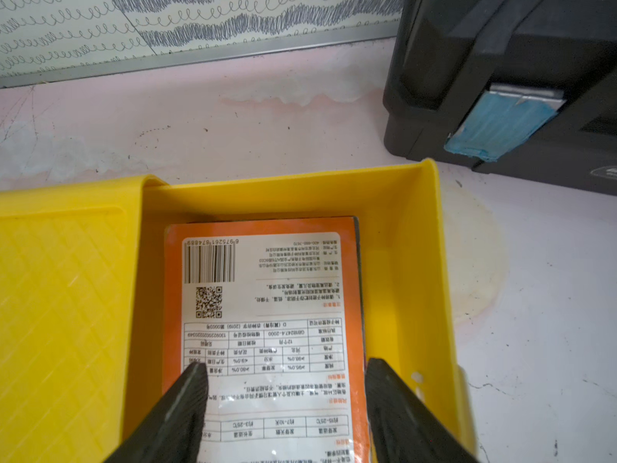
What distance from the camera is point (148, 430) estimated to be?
61 millimetres

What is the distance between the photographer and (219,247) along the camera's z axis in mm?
149

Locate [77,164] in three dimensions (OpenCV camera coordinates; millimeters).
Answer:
(-365, -98, 372)

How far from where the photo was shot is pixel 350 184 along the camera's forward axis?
0.118m

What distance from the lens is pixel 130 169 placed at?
361 millimetres

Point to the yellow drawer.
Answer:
(410, 240)

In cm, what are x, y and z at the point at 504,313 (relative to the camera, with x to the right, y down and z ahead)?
(19.4, 7.7, 28.2)

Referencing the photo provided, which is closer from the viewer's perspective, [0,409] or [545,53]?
[0,409]

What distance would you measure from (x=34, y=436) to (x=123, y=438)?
4.0 cm

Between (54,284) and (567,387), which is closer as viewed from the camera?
(54,284)

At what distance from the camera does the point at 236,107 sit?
1.175ft

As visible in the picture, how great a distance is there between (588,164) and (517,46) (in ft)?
0.479

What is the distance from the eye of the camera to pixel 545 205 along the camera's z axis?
29.6 cm

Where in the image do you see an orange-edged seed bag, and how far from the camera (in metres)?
(266, 321), 0.145 metres

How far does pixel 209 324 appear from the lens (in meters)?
0.143

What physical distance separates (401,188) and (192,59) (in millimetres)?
417

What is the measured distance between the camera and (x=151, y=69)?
392 mm

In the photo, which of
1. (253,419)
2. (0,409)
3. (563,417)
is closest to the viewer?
(0,409)

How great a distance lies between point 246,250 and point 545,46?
0.654 feet
